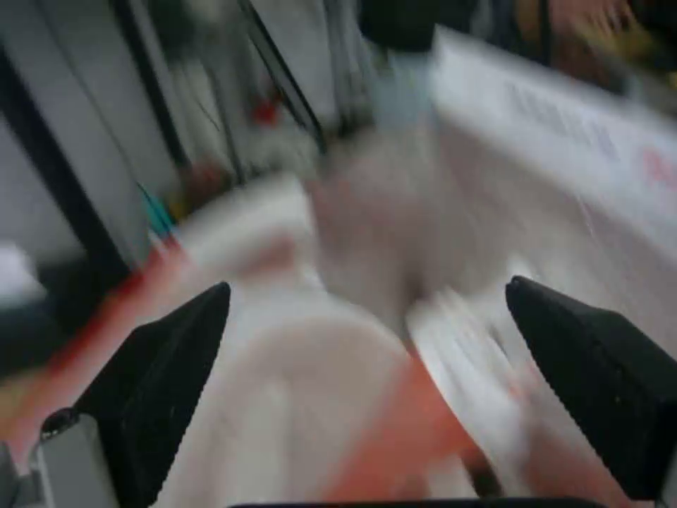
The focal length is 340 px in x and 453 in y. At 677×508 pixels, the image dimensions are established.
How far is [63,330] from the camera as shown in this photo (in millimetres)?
553

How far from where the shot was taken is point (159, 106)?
3.236 ft

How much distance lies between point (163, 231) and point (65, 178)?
0.342 meters

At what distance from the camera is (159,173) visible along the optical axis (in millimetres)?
986

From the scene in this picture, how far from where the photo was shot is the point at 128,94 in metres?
0.903

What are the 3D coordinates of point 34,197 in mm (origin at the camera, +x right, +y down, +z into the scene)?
(-576, -80, 642)

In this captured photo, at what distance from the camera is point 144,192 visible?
912 millimetres

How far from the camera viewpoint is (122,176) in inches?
33.52

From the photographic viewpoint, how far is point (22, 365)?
1.812 feet

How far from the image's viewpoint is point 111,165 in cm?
84.1

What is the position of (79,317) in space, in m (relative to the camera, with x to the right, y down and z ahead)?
(-0.444, 0.079, 0.581)

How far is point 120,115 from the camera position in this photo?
866 millimetres

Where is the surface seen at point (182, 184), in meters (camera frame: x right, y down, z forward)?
(-0.488, -0.162, 1.060)
